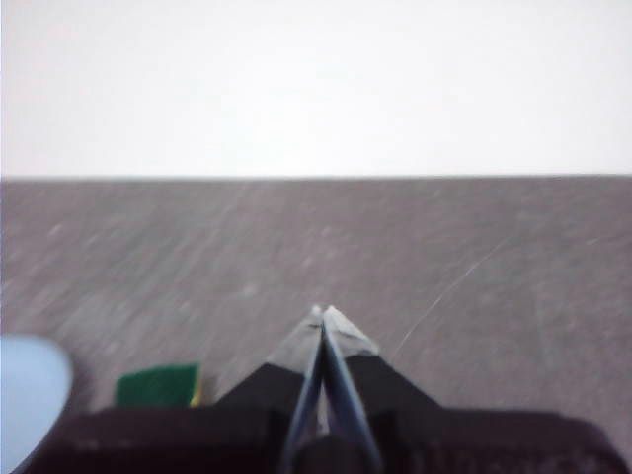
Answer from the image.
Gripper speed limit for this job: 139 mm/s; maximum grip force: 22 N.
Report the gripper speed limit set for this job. The gripper speed limit is 139 mm/s.
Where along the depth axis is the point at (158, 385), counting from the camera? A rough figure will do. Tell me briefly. Its depth is about 37 centimeters.
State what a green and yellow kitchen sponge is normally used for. Scrubbing and washing dishes
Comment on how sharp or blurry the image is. The image is blurry and soft, with little fine detail visible.
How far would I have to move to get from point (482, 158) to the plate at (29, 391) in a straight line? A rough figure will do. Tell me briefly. The distance is about 73 centimeters.
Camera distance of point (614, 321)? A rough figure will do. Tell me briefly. Roughly 46 centimeters from the viewpoint.
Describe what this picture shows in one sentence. A dark gripper with pale fingertips points over a mottled grey-brown surface, with a green and yellow block that looks like a sponge and part of a pale round object at the lower left, and a plain white background behind.
